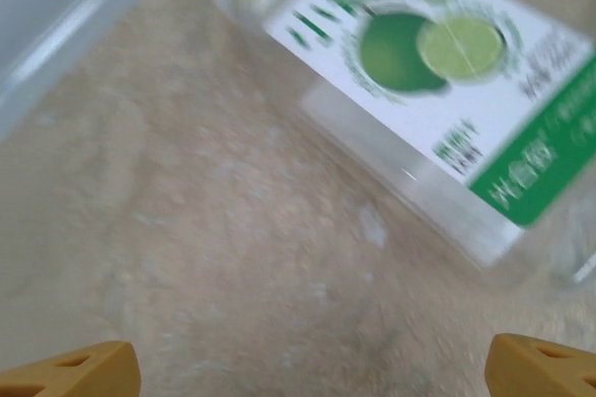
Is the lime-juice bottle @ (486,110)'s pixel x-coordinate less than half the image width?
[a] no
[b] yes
a
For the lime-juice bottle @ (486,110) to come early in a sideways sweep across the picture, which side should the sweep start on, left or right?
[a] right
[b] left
a
